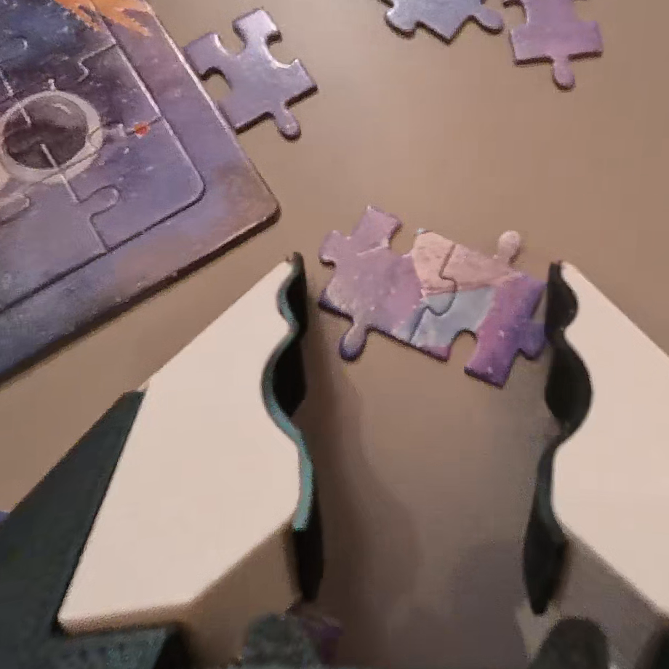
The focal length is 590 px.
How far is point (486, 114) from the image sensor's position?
0.17m

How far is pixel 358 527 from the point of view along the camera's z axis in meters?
0.15

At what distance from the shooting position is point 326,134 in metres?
0.17

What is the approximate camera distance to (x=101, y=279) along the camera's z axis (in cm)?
16.9

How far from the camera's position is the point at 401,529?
14.8 centimetres

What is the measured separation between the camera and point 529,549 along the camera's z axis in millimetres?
140

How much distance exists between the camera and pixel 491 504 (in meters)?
0.15

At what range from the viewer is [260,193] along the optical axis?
6.61 inches
